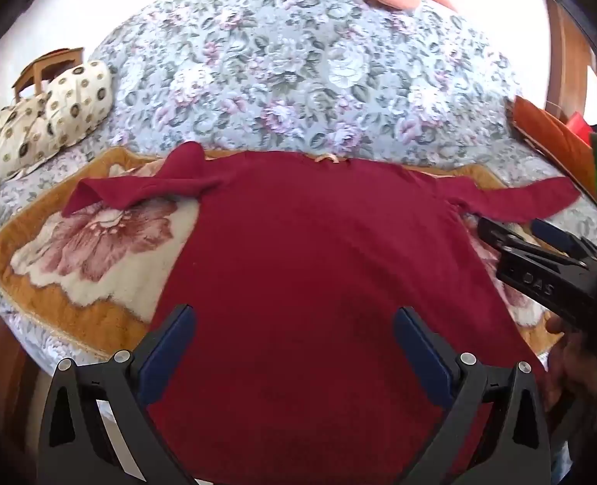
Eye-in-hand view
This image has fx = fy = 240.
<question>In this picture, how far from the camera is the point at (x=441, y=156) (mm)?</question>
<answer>510 millimeters.</answer>
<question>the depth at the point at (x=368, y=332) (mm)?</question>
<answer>171 millimeters.</answer>
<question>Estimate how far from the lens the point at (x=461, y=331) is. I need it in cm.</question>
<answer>16.9 centimeters.</answer>
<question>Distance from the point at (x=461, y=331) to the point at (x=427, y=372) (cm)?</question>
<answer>14.1 centimeters.</answer>
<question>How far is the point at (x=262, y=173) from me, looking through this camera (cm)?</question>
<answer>37.6 centimeters.</answer>
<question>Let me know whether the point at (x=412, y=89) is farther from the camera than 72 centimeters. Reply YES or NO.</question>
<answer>NO.</answer>
